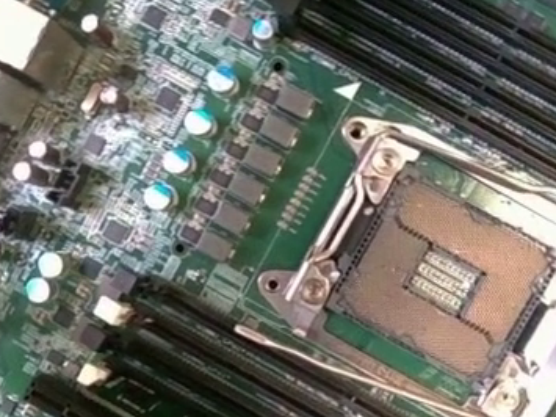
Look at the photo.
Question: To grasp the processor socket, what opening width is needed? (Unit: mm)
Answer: 58

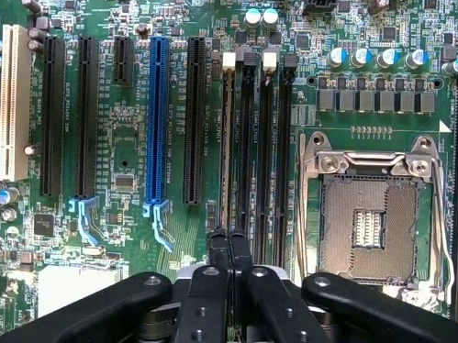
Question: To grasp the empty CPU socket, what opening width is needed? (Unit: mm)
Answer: 48

